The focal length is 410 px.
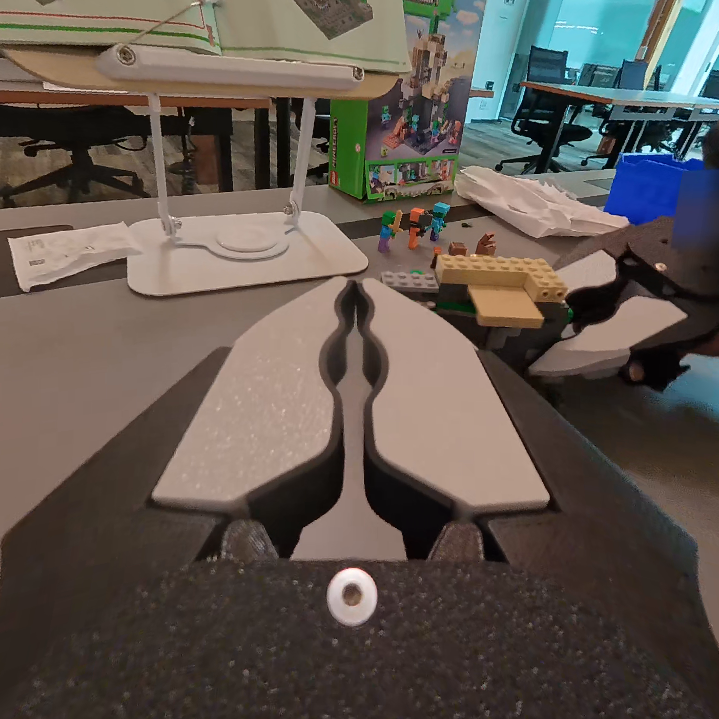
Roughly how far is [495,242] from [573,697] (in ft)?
1.576

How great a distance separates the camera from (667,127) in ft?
11.289

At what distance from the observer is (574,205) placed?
1.934 ft

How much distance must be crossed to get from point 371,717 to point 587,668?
0.023 m

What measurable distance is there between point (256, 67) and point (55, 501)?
0.340 m

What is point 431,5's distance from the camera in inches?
18.38

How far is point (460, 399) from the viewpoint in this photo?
3.29 inches

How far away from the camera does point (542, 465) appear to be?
0.072 metres

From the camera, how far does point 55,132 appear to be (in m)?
1.349

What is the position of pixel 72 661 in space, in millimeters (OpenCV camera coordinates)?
(-30, 31, 48)

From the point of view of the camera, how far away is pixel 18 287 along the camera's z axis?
33.1 centimetres

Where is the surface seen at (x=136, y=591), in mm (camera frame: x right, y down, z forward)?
(-26, 27, 53)

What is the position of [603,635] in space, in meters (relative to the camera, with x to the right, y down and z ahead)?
(0.027, 0.030, 0.051)

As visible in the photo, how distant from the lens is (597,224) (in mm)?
532

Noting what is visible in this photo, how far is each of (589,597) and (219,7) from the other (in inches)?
15.69

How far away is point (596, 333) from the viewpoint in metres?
0.250
